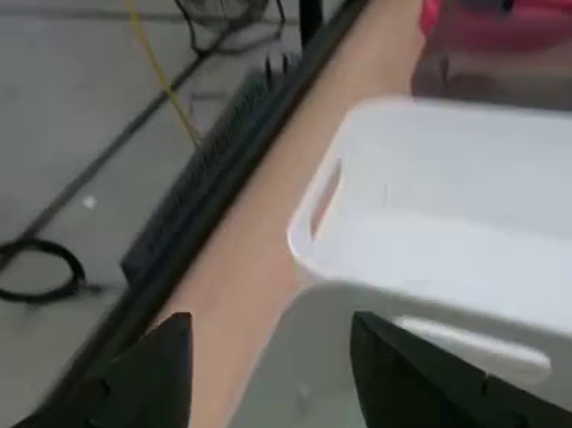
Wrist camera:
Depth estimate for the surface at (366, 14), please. About 58.1 centimeters.
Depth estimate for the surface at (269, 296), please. About 30.4 centimeters.
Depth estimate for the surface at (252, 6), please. About 253.4 centimeters.
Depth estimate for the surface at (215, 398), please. About 25.6 centimeters.
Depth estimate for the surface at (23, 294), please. About 138.6 centimeters.
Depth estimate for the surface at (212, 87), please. About 226.6 centimeters.
